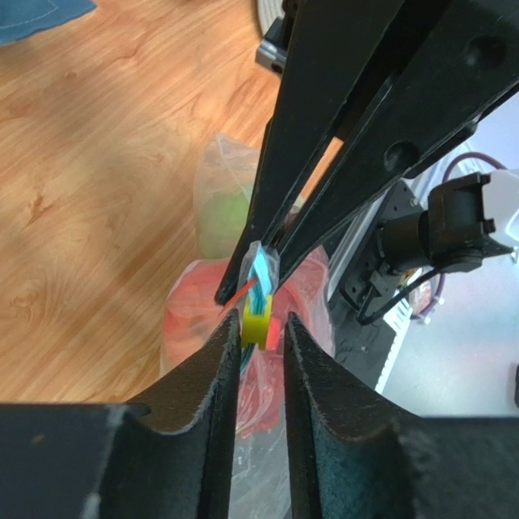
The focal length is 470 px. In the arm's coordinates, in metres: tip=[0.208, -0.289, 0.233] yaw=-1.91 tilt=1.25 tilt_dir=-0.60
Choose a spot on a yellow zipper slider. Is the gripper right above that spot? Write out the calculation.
Yellow zipper slider: pixel (259, 320)
Where the gripper would land: (66, 362)
Error right in the picture ≈ -0.007 m (as if seen from straight overhead; perspective puts the point's pixel right of the landing spot)
Error up in the picture ≈ 0.000 m
Picture right, in the arm's axes = (cos(yaw), sin(yaw)) = (cos(-1.91), sin(-1.91)) = (-0.333, -0.943)
Picture up, in the arm's axes = (-sin(yaw), cos(yaw)) = (0.943, -0.333)
Move = error right * picture right + error up * picture up = -0.007 * (-0.333, -0.943) + 0.000 * (0.943, -0.333) = (0.002, 0.007) m
Target = tip + move = (0.208, -0.289) + (0.002, 0.007) = (0.210, -0.282) m
Distance to move = sqrt(0.002^2 + 0.007^2) = 0.007 m
Lined up (within 0.02 m)? 0.007 < 0.02, so yes
